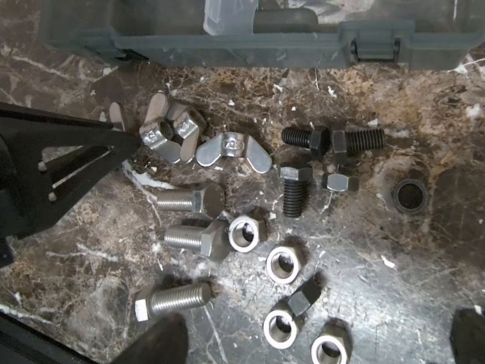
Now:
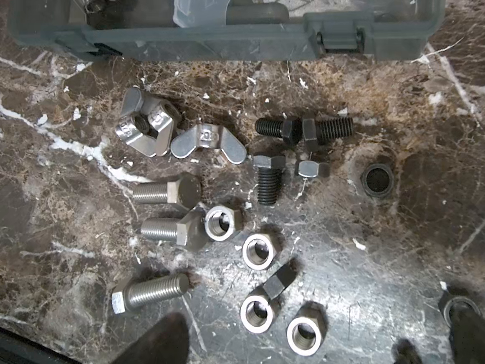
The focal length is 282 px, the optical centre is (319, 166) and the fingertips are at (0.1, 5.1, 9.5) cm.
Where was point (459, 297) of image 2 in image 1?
out of view
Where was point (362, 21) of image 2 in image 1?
[401, 31]
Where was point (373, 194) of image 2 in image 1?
[404, 211]
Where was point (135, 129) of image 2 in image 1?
[160, 135]
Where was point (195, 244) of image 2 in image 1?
[218, 254]
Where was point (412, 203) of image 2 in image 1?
[446, 220]
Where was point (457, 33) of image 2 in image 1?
out of view
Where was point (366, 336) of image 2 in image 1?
[394, 358]
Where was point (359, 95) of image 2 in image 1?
[391, 106]
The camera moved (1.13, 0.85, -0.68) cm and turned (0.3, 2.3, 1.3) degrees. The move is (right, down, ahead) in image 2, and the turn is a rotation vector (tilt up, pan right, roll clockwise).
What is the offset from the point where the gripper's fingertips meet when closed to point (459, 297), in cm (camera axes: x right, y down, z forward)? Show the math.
Same point in image 1: out of view, so can't triangulate
Depth by eye ≈ 16.8 cm
Right of the camera ≈ 8.4 cm
Down from the camera ≈ 7.3 cm
Offset = (right, down, depth) - fingertips = (8.4, 7.3, 16.8) - (0.1, 5.1, 9.5) = (8.3, 2.2, 7.3) cm
Between the fingers? no
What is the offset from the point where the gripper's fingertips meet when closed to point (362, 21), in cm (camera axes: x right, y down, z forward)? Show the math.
Same point in image 1: (401, 31)
Lens distortion: small
With the camera's turn undone = (401, 31) rotated by (-0.3, -2.3, -1.3) degrees = (386, 33)
Disparity in x = 386 - 362 = 24 px
Pixels from centre = 386 - 319 = 67 px
Depth = (focal length * move right - pixels from centre * move ahead) / disparity = (282 * 1.13 - 67 * (-0.68)) / 24 = (318.66 - (-45.56)) / 24 = 364.22 / 24 = 15.2 cm
Right of the camera ≈ 2.3 cm
Down from the camera ≈ -7.3 cm
Offset = (right, down, depth) - fingertips = (2.3, -7.3, 15.2) - (0.1, 5.1, 9.5) = (2.2, -12.4, 5.7) cm
Between the fingers? no
